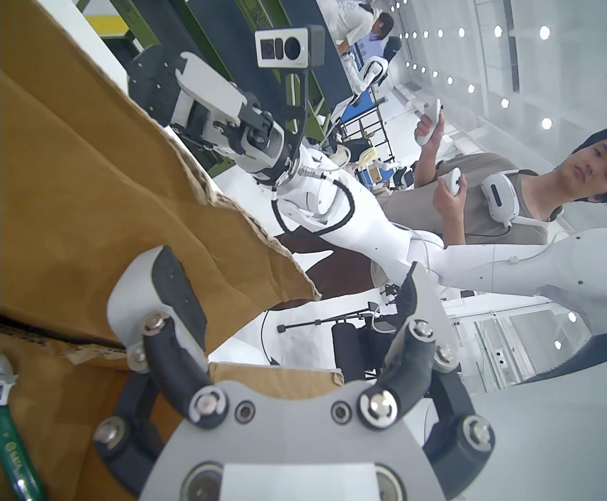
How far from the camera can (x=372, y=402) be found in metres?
0.056

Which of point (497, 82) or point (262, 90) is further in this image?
point (497, 82)

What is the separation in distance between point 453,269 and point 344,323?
113.8cm

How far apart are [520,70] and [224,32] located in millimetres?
4681

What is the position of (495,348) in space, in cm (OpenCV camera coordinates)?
(355.7, 168.8, 378.5)

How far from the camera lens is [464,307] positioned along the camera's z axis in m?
4.245

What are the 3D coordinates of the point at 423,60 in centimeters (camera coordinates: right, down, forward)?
(314.2, -467.8, 515.8)

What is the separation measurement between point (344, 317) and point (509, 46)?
15.967ft

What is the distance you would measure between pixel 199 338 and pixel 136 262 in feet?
0.136

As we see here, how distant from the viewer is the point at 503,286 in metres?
0.391

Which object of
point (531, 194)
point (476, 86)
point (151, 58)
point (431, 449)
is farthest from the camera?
point (476, 86)

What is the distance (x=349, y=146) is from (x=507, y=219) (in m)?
2.538

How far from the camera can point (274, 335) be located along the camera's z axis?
1.526 metres

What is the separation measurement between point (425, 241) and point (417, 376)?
465mm

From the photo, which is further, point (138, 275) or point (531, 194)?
point (531, 194)

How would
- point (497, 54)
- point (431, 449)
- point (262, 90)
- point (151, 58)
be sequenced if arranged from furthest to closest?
1. point (497, 54)
2. point (262, 90)
3. point (151, 58)
4. point (431, 449)

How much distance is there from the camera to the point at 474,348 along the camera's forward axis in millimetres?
3964

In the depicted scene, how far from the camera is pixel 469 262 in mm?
411

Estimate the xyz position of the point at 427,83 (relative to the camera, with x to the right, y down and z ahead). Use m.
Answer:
(3.350, -4.269, 5.390)

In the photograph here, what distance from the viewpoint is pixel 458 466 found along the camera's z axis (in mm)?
53

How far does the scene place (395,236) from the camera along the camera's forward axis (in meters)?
0.455

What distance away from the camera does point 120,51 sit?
0.861 metres

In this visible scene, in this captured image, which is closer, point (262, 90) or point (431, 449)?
point (431, 449)
